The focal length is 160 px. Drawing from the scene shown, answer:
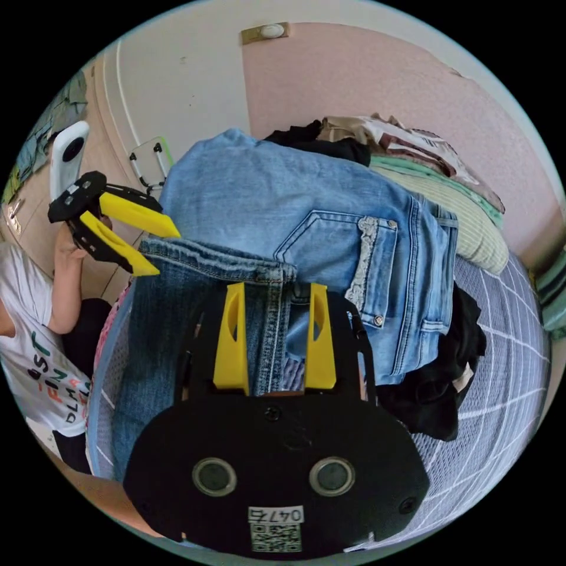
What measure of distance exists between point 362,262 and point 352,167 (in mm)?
168

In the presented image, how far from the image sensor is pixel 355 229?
22.3 cm

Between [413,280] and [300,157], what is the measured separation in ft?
0.866

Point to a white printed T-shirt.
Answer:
(41,366)

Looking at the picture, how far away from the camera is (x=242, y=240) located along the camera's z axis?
0.224m

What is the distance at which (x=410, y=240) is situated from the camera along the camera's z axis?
20.8 centimetres

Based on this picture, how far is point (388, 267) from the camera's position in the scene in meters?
0.210

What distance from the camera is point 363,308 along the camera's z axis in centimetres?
20.1

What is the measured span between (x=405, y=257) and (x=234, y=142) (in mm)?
345

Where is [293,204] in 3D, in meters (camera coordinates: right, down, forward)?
(0.013, -0.120, 0.222)

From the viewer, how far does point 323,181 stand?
22.5cm

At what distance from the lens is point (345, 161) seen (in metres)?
0.227

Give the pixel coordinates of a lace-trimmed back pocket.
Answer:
(359,260)

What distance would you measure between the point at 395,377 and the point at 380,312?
0.357ft

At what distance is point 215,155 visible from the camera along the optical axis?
216 millimetres

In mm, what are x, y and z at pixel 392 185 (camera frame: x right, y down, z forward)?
(183, -172, 213)

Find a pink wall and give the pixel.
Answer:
[366,76]

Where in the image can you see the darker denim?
(270, 318)
